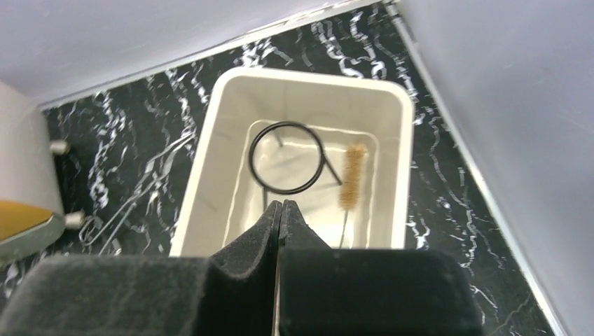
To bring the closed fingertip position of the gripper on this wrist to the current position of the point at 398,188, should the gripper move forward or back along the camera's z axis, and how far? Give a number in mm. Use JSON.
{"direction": "forward", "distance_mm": 137}

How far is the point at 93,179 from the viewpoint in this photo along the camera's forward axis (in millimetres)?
470

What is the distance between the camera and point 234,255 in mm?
80

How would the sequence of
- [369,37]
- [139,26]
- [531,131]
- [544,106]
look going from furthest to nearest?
[369,37], [139,26], [531,131], [544,106]

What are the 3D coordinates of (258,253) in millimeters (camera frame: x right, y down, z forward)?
(-11, 22, 81)

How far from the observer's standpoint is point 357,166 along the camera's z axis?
1.412 ft

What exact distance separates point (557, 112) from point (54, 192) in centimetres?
59.0

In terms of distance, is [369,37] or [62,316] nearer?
[62,316]

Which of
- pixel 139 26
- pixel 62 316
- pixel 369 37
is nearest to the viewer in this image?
pixel 62 316

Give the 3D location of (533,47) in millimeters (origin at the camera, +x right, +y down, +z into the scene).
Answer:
(250, -131, 318)

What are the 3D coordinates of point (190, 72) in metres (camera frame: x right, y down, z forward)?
(-0.180, -0.167, 0.511)

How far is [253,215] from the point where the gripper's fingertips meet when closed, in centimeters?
29.6

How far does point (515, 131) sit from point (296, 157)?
0.29m

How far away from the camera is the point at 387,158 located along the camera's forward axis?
342 mm

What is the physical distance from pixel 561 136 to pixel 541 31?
111mm

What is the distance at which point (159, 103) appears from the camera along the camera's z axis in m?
0.50

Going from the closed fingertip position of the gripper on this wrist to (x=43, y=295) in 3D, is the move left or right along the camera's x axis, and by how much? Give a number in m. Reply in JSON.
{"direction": "left", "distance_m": 0.018}

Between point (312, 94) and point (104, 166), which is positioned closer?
point (312, 94)

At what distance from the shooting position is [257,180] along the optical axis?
0.43 meters

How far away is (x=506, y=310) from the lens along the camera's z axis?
1.253 ft

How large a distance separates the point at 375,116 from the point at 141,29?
377 millimetres

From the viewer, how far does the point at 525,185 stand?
386mm

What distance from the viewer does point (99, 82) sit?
1.692ft

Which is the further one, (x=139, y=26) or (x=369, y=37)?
(x=369, y=37)

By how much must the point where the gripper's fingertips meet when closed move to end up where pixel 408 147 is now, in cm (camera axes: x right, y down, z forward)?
(11.7, -4.1, 14.9)

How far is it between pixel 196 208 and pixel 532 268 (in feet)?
1.40

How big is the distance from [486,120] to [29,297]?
19.34 inches
